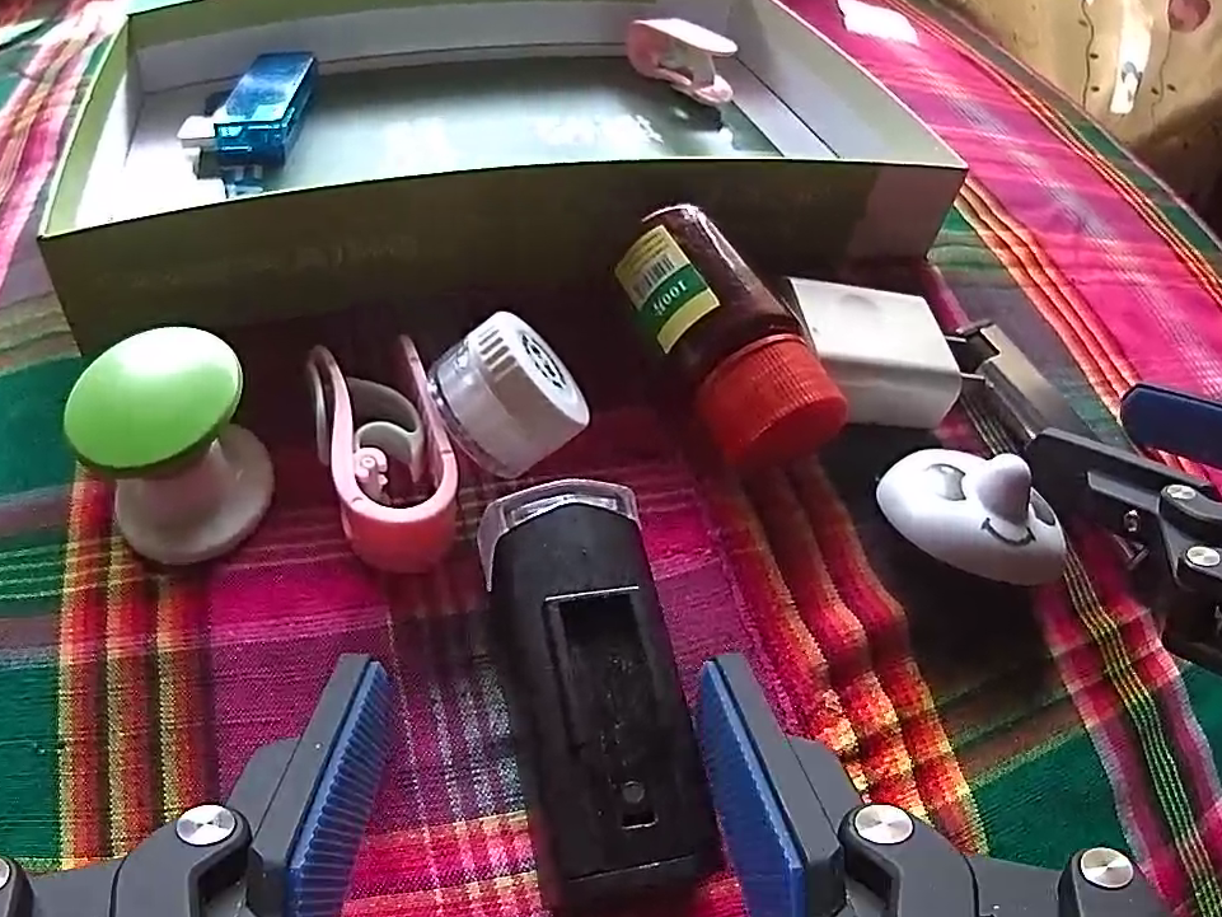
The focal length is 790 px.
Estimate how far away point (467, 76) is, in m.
0.256
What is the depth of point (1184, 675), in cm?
13.8
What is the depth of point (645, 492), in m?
0.157
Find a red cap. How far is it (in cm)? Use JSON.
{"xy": [767, 402], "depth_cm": 14.2}
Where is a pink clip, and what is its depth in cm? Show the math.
Position in the image: (399, 430)
Endpoints: (329, 471), (447, 435)
Span in the image = √((447 - 329)² + (471 - 435)²) = 123 px
True span ≈ 2.2 cm
Distance = focal length · true span / span in the image = 790 · 2.2 / 123 = 14.1 cm
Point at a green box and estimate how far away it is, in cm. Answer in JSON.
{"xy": [477, 74], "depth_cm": 25.6}
